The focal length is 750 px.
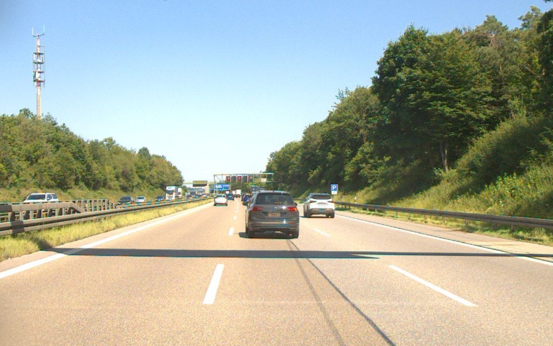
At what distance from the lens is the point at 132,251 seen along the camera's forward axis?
19303mm

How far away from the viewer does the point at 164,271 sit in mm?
14558

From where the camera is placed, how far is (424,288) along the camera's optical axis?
491 inches

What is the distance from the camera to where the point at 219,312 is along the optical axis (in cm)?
970

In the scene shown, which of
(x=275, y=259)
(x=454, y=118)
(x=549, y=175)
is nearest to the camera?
(x=275, y=259)

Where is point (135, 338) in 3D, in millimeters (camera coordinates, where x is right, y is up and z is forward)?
(-1502, -1678, 7857)

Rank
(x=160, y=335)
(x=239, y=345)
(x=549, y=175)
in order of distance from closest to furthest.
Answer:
(x=239, y=345)
(x=160, y=335)
(x=549, y=175)

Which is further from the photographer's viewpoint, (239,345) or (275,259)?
(275,259)

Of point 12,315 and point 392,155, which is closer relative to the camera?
point 12,315

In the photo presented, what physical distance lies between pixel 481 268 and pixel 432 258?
2412mm

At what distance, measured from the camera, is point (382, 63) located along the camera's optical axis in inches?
2918

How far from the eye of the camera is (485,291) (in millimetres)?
12161

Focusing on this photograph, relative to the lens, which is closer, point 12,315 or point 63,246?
point 12,315

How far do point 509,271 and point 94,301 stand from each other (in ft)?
29.2

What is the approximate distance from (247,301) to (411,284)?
3665 mm

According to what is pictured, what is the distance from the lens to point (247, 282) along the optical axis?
509 inches

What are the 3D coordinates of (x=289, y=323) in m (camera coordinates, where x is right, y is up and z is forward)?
(0.16, -1.73, 8.94)

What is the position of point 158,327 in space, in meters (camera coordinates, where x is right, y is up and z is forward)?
(-1.36, -1.70, 8.50)

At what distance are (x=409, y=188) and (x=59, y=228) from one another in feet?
176

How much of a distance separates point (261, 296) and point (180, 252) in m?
8.68

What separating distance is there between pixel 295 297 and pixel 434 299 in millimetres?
2056

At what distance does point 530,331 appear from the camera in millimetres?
8628

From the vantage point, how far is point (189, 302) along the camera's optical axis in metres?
10.5
